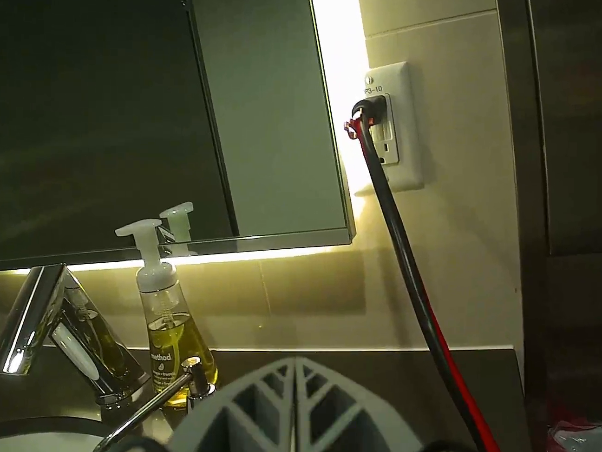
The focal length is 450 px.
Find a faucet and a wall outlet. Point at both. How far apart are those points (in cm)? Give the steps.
Faucet: at (50, 308), depth ≈ 44.3 cm
Wall outlet: at (397, 141), depth ≈ 43.6 cm
Offset in the image plane ≈ 38.6 cm
Depth offset = 44.3 - 43.6 = 0.7 cm
Distance = √(offset in the image plane² + depth offset²) = √(38.6² + 0.7²) = 38.6 cm
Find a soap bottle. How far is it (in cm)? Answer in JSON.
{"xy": [174, 340], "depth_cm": 47.9}
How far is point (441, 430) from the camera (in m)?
0.383
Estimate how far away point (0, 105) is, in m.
0.524
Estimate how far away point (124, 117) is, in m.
0.471
